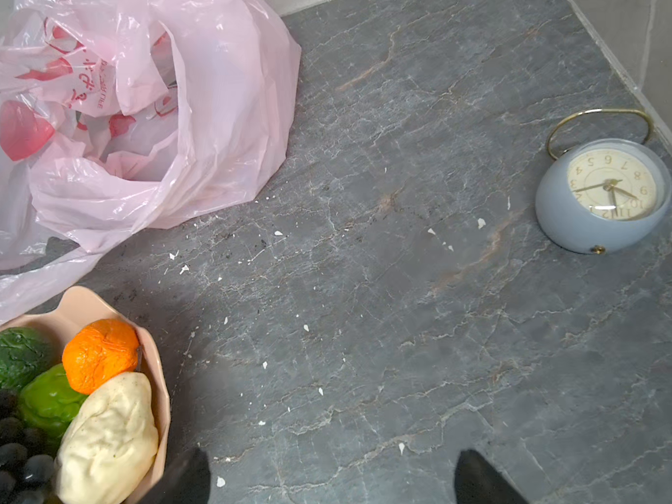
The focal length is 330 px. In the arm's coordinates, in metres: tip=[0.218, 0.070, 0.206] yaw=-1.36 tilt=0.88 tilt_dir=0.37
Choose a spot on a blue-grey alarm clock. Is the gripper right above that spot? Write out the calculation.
Blue-grey alarm clock: at (604, 192)
Spot straight below the gripper: (375, 435)
Gap right in the picture: about 0.195 m
Gap up in the picture: about 0.167 m
Picture right, in the arm's axes = (cos(yaw), sin(yaw)) = (cos(-1.36), sin(-1.36)) = (0.209, -0.978)
Picture up, in the arm's axes = (-sin(yaw), cos(yaw)) = (0.978, 0.209)
Move = gap right * picture right + gap up * picture up = 0.195 * (0.209, -0.978) + 0.167 * (0.978, 0.209) = (0.204, -0.156) m
Target = tip + move = (0.218, 0.070) + (0.204, -0.156) = (0.422, -0.086) m
Distance to move = sqrt(0.204^2 + (-0.156)^2) = 0.257 m
Lined up (within 0.02 m)? 0.257 >= 0.02, so no
